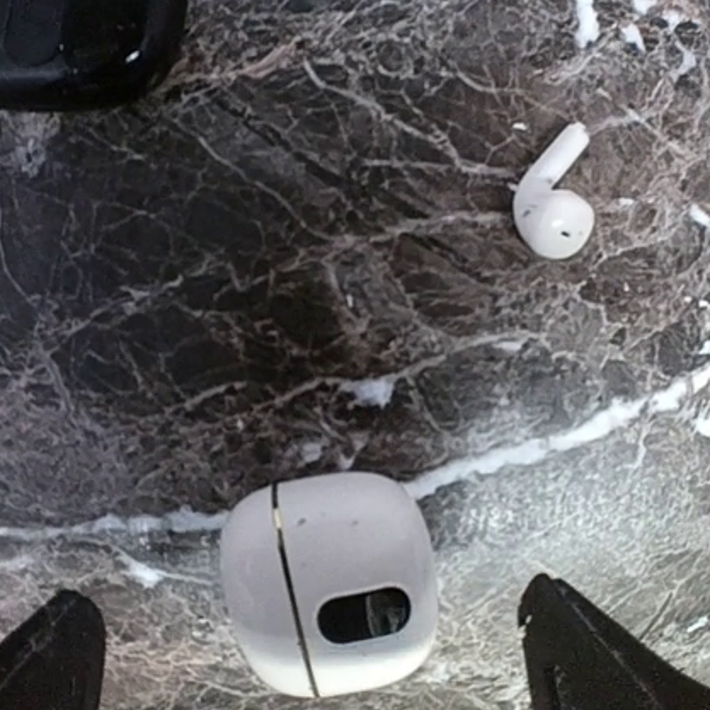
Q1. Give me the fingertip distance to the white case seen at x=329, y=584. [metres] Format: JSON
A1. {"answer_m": 0.013}

